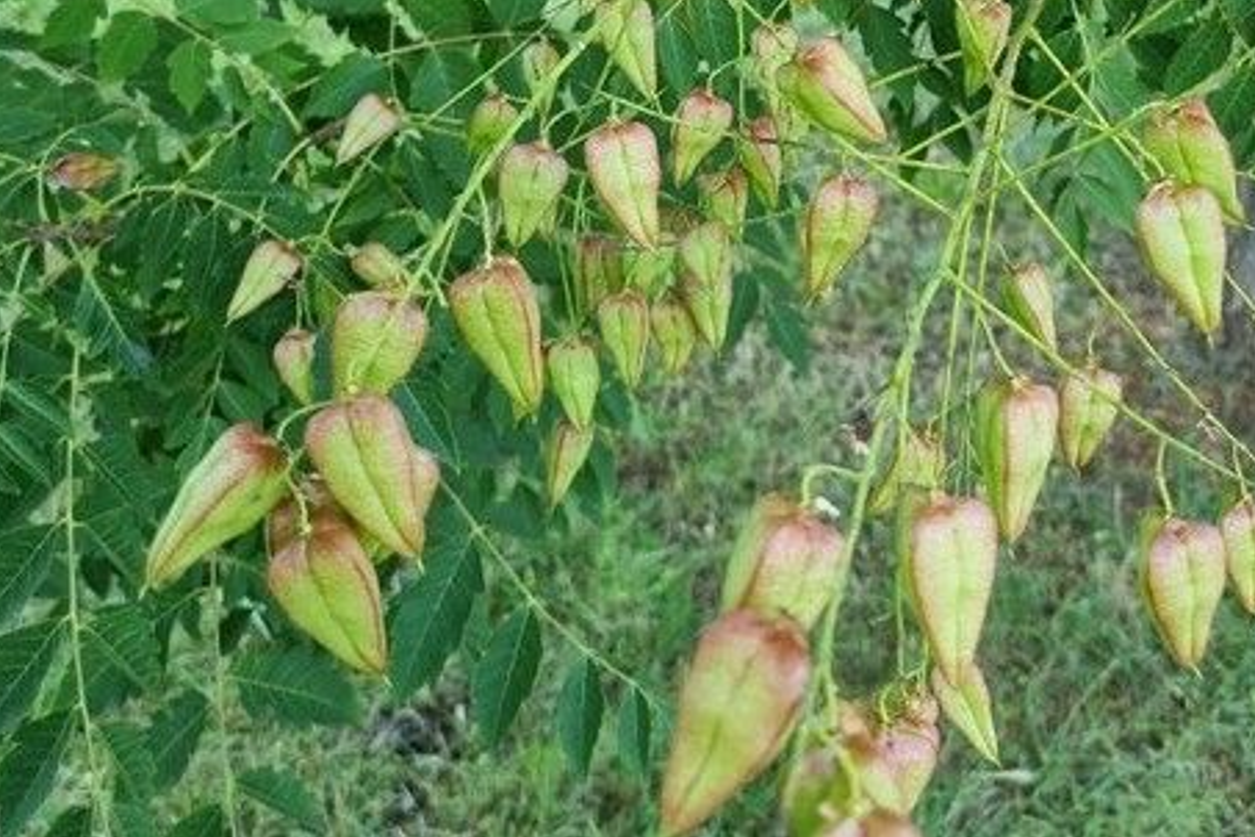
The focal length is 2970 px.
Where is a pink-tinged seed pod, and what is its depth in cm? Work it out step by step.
Position in the image: (951, 575)
Opposite edges: (951, 497), (951, 680)
Apparent size = 680 - 497 = 183 px
Actual size ~ 4.7 cm
Distance from the camera = focal length * actual size / apparent size = 2970 * 4.7 / 183 = 76.3 cm
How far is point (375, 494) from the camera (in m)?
0.80
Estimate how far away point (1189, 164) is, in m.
0.94
